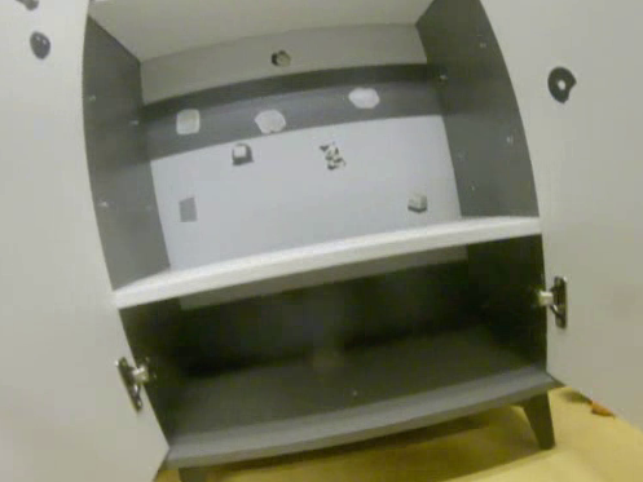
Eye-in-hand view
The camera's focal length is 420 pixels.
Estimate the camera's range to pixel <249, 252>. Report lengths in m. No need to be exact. Approximately 0.64 m.
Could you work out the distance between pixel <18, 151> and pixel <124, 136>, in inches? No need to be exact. Somewhere around 12 in.
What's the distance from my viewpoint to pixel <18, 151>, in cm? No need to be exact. It's about 24 cm away.
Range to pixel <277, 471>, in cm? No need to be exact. The camera is 46 cm from pixel <277, 471>.
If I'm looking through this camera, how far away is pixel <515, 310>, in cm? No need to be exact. Close to 46 cm.
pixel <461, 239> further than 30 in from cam No
